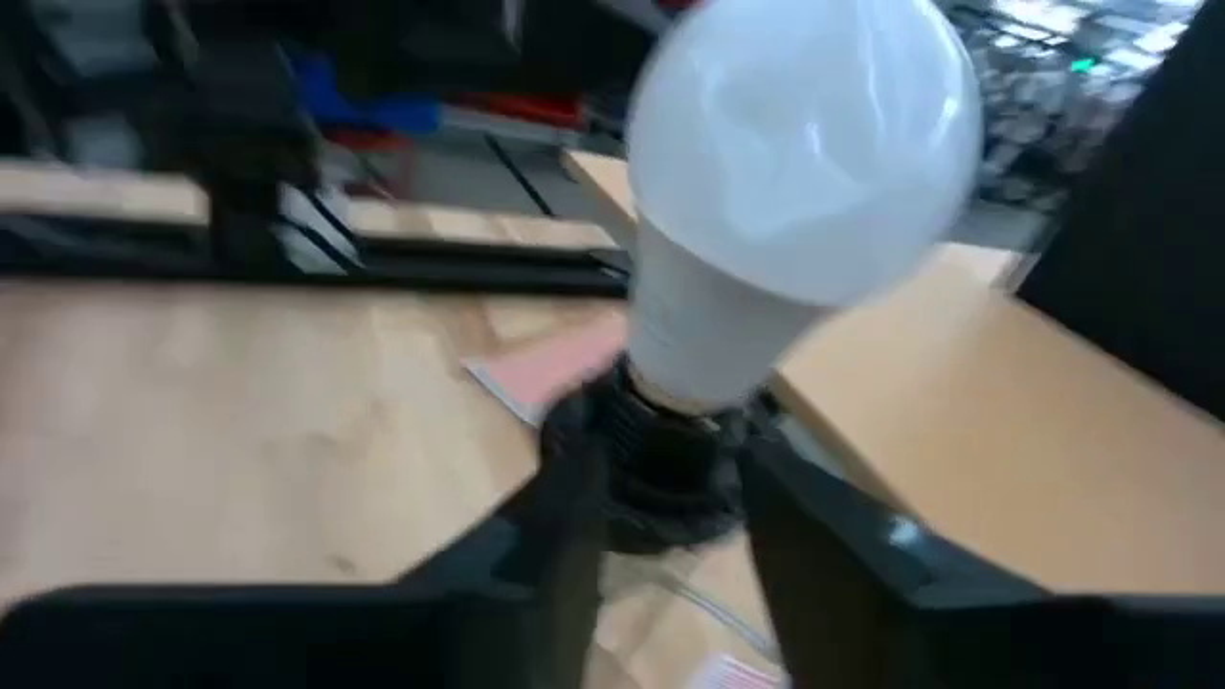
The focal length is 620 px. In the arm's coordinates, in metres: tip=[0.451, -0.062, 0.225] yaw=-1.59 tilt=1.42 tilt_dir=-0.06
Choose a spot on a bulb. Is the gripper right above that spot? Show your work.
Bulb: at (804, 173)
Going straight down, the gripper lands at: (676, 451)
Gap right in the picture ≈ 0.004 m
Gap up in the picture ≈ 0.005 m
Picture right, in the arm's axes = (cos(yaw), sin(yaw)) = (cos(-1.59), sin(-1.59)) = (-0.019, -1.000)
Picture up, in the arm's axes = (-sin(yaw), cos(yaw)) = (1.000, -0.019)
Move = gap right × picture right + gap up × picture up = 0.004 × (-0.019, -1.000) + 0.005 × (1.000, -0.019) = (0.005, -0.004) m
Target = tip + move = (0.451, -0.062) + (0.005, -0.004) = (0.456, -0.066) m
Distance to move = √(0.005² + (-0.004)²) = 0.006 m
Lined up (within 0.02 m)? 0.006 < 0.02, so yes
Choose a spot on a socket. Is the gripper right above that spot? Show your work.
Socket: at (661, 450)
Going straight down, the gripper lands at: (676, 451)
Gap right in the picture ≈ 0.002 m
Gap up in the picture ≈ 0.016 m
Picture right, in the arm's axes = (cos(yaw), sin(yaw)) = (cos(-1.59), sin(-1.59)) = (-0.019, -1.000)
Picture up, in the arm's axes = (-sin(yaw), cos(yaw)) = (1.000, -0.019)
Move = gap right × picture right + gap up × picture up = 0.002 × (-0.019, -1.000) + 0.016 × (1.000, -0.019) = (0.016, -0.002) m
Target = tip + move = (0.451, -0.062) + (0.016, -0.002) = (0.467, -0.064) m
Distance to move = √(0.016² + (-0.002)²) = 0.016 m
Lined up (within 0.02 m)? 0.016 < 0.02, so yes
